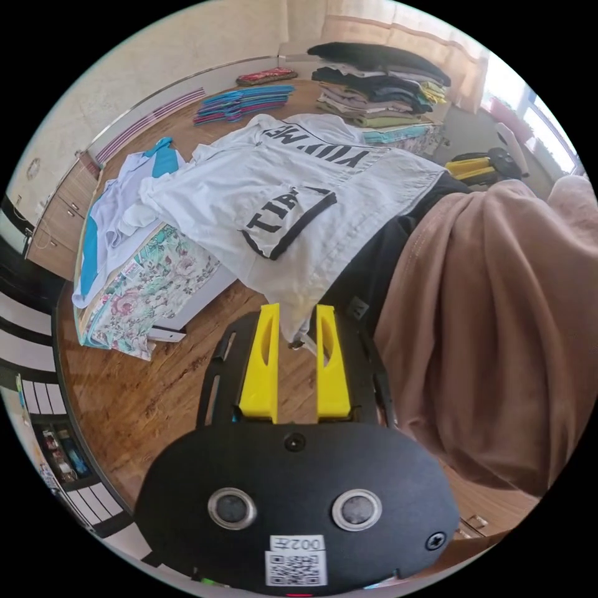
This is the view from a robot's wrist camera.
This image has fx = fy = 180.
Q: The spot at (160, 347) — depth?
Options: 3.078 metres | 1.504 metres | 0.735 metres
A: 0.735 metres
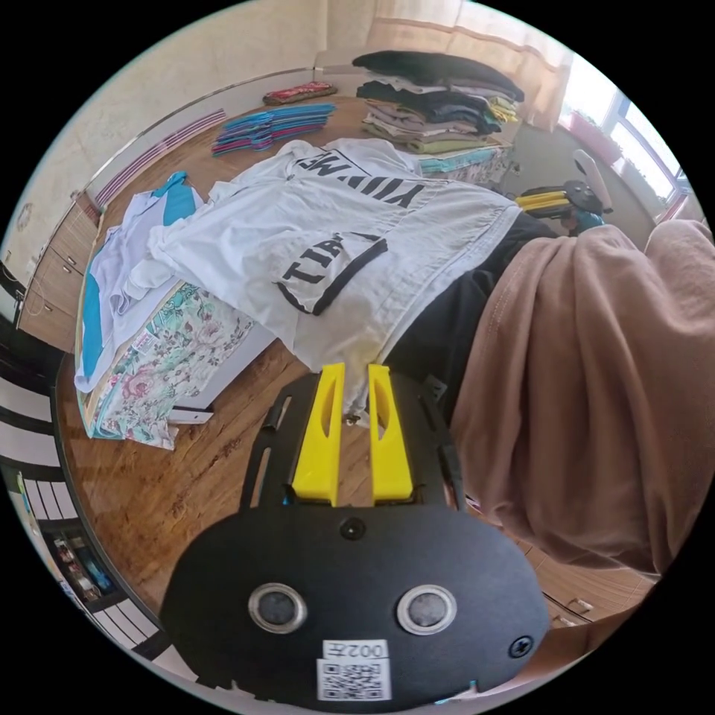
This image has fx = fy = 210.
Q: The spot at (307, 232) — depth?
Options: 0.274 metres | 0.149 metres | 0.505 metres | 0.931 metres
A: 0.274 metres
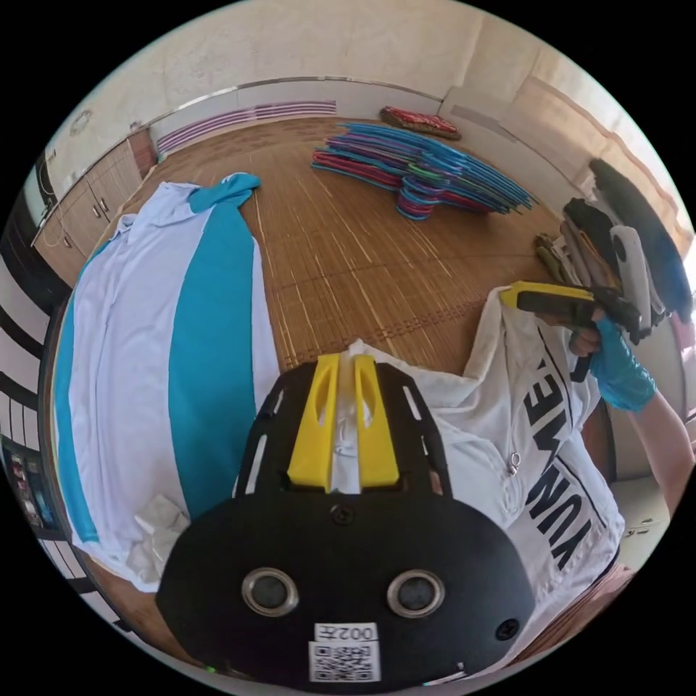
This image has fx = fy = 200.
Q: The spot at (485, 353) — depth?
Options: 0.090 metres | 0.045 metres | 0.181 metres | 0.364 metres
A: 0.181 metres
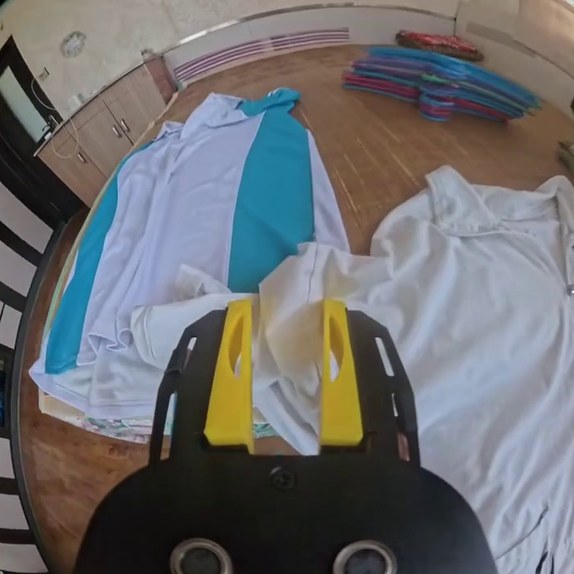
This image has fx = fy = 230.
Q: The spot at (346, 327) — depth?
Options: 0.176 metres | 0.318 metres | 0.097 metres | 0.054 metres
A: 0.097 metres
